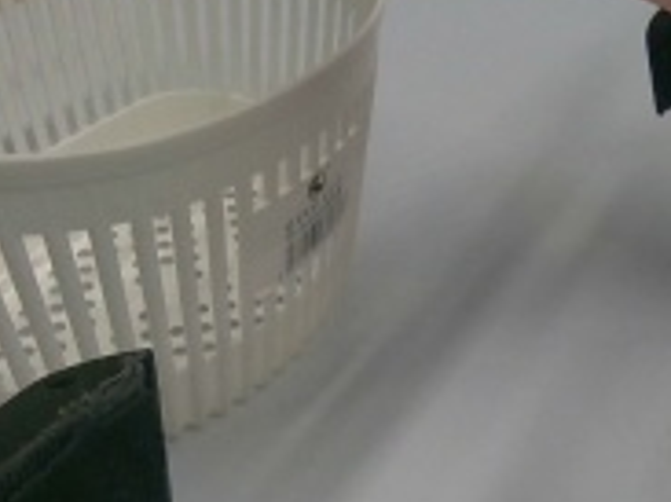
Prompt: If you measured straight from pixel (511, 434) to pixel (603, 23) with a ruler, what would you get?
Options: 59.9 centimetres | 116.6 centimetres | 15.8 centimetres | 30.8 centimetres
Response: 30.8 centimetres

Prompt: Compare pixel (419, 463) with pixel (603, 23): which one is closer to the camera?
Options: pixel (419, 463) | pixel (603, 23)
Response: pixel (419, 463)

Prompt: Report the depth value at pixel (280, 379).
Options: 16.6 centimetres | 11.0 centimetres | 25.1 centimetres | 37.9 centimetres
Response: 25.1 centimetres

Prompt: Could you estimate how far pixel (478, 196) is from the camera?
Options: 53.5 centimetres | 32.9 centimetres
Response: 32.9 centimetres

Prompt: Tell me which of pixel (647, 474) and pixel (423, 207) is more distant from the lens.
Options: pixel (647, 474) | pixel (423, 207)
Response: pixel (423, 207)

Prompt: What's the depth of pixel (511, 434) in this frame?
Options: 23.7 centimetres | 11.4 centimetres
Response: 23.7 centimetres

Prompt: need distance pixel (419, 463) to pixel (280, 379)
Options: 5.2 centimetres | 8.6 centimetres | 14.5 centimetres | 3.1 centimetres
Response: 5.2 centimetres

